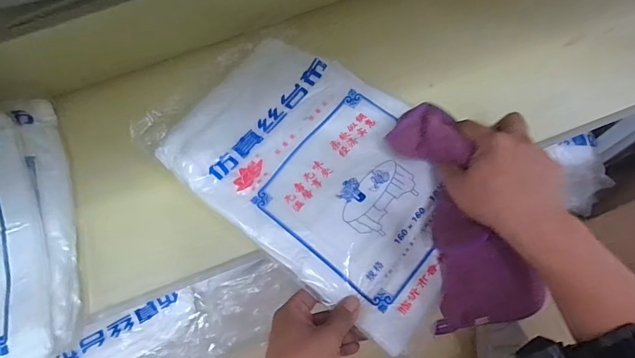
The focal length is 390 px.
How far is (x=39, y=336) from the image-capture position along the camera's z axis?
371mm

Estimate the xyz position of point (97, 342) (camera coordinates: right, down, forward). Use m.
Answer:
(-0.313, 0.233, 0.555)

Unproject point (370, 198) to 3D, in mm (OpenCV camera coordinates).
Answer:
(57, 21, 420)

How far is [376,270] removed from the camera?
40.3 cm

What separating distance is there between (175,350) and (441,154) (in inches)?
18.18

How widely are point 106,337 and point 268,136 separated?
38.2 centimetres

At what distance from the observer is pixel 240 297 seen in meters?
0.589

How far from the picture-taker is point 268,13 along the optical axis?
581mm

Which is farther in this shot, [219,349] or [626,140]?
[626,140]

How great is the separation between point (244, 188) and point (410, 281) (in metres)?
0.203

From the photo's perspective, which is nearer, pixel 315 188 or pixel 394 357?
pixel 394 357

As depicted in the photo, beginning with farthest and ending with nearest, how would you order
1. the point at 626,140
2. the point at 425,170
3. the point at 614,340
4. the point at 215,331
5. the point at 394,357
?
the point at 626,140 → the point at 215,331 → the point at 425,170 → the point at 394,357 → the point at 614,340

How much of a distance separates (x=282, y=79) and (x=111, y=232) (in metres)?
0.268

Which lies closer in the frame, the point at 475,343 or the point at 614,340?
the point at 614,340

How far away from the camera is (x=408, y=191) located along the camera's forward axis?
42.0cm

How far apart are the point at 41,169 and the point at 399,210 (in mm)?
410

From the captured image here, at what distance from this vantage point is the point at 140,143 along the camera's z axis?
17.53 inches

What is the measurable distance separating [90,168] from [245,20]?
0.293m

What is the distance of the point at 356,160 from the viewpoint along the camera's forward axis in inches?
17.20

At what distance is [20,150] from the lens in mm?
456

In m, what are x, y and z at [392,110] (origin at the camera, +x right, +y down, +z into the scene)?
(0.087, -0.078, 0.457)

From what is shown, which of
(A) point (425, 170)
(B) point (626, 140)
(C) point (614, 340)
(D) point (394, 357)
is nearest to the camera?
(C) point (614, 340)

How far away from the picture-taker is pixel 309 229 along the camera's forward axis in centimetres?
41.0
